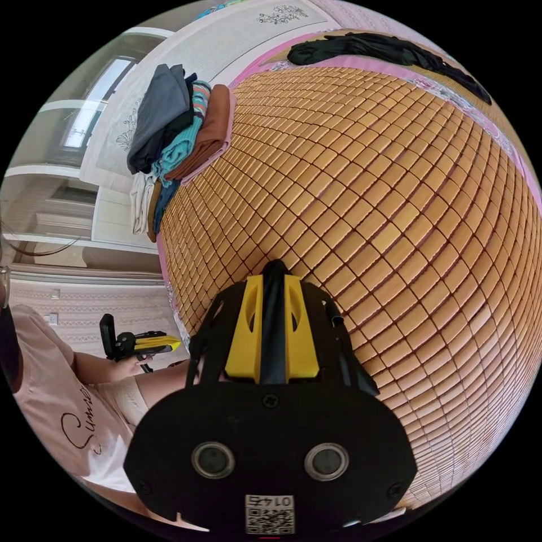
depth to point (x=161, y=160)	27.3 cm
